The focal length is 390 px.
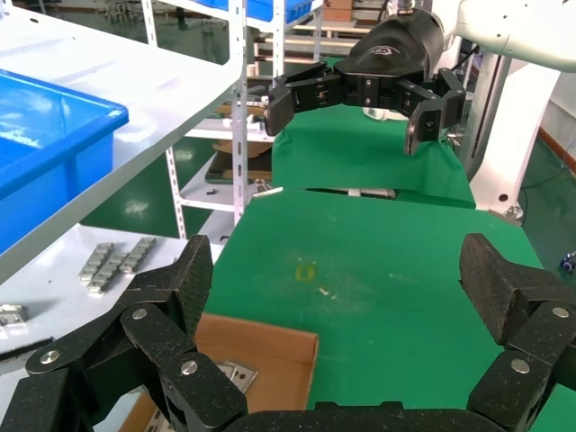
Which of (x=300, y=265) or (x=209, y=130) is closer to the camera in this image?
(x=300, y=265)

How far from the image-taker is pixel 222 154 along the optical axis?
2147 mm

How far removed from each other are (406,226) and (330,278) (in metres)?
0.241

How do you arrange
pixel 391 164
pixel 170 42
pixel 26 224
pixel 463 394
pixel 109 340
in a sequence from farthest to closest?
1. pixel 170 42
2. pixel 391 164
3. pixel 463 394
4. pixel 26 224
5. pixel 109 340

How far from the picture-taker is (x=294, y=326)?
1.928 ft

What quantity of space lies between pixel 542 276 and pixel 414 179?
1343mm

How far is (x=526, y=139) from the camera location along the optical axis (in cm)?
172.8

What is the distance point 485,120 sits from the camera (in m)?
1.734

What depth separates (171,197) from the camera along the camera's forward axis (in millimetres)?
2345

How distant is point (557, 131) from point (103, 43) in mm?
3688

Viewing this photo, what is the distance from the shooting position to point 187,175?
255.4 cm

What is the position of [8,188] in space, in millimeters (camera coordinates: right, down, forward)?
(-196, -19, 283)

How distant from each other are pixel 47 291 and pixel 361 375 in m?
0.663

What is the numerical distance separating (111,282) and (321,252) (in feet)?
1.487

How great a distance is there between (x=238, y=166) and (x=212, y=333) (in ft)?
1.292

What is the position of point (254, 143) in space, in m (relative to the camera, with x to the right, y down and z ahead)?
(-0.166, -0.362, 1.979)

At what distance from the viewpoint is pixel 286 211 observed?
33.58 inches

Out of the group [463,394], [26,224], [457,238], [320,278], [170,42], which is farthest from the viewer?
[170,42]

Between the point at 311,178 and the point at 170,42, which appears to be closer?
the point at 311,178

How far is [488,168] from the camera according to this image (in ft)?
5.986

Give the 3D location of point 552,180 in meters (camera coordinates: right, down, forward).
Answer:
(2.018, -0.272, 2.873)

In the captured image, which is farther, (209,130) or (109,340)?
(209,130)

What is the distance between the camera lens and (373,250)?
0.744 metres
